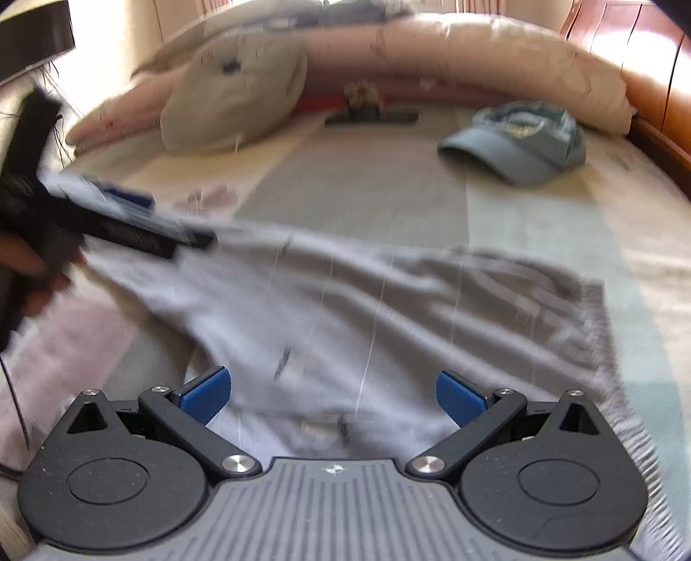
1. What's the distance from my viewpoint to the long pink bolster at (454, 56) (meters)? A rough figure will do.
That's 0.47 metres.
2. The surface at (159, 105) nearer to the lens than the surface at (554, 261)?
no
3. Is the gap between the camera and the blue cap at (518, 147) smaller than 0.2 metres?
no
4. What's the depth to the grey cushion at (233, 91) (meters)? A rough figure will do.
Roughly 0.47 metres.
5. Which one is more distant from the lens: the surface at (103, 361) or the bed at (354, 186)?
The bed at (354, 186) is deeper.
6. Along the viewing direction, how far away is the surface at (438, 289) (meters)? A rough figure will do.
Close to 0.20 metres.
